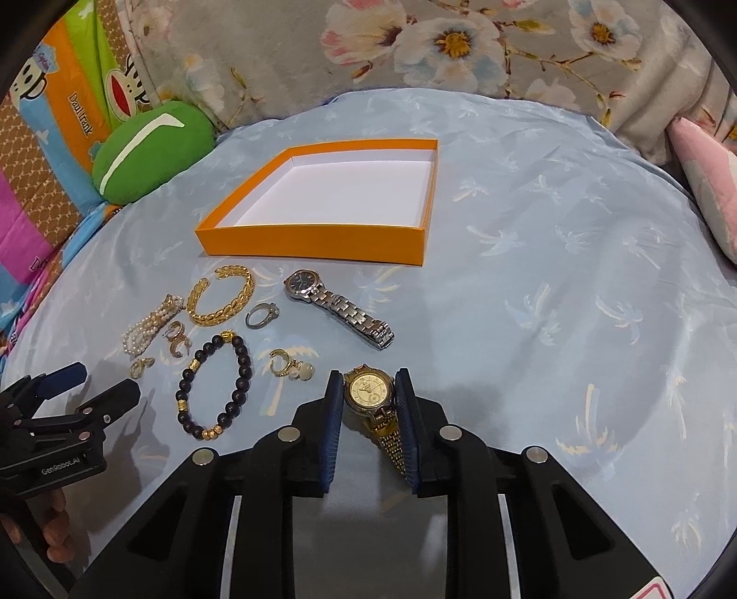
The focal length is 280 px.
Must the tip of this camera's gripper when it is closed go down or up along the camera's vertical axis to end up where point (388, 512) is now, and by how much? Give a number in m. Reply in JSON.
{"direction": "down", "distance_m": 0.051}

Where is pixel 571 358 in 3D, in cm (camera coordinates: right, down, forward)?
(11.7, 2.8, 13.5)

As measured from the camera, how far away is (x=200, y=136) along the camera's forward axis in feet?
1.709

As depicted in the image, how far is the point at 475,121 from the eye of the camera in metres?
0.372

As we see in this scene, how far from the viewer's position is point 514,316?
160 mm

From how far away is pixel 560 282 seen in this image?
172mm

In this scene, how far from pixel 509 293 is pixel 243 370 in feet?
0.567

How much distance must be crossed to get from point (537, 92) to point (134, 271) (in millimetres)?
749

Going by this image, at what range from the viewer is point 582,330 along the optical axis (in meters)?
0.145

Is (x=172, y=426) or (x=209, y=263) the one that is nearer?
(x=172, y=426)

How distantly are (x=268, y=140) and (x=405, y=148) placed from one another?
0.309m

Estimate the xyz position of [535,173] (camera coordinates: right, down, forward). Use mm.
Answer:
(200, -166, 274)

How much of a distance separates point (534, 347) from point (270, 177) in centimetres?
34.3

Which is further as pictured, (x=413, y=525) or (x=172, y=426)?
(x=172, y=426)

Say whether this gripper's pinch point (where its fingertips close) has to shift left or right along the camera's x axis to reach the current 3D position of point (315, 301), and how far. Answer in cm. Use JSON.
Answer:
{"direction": "left", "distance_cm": 3.7}

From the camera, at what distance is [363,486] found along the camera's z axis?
11.1cm

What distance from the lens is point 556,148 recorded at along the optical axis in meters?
0.301

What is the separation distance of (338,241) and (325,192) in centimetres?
12.5

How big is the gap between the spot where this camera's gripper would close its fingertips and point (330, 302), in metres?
0.067

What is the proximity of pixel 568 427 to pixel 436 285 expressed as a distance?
4.74 inches

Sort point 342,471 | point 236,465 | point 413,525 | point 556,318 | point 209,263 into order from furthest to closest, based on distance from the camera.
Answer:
point 209,263, point 556,318, point 342,471, point 413,525, point 236,465

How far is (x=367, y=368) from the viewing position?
0.126 metres

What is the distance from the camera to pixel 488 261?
193 millimetres

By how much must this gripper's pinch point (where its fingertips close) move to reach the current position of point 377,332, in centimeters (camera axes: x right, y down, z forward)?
(0.3, -2.4, 2.6)

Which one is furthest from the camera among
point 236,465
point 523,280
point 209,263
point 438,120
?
point 438,120

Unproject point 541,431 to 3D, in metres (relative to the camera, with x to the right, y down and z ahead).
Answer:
(0.084, 0.060, 0.113)

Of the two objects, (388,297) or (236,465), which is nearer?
(236,465)
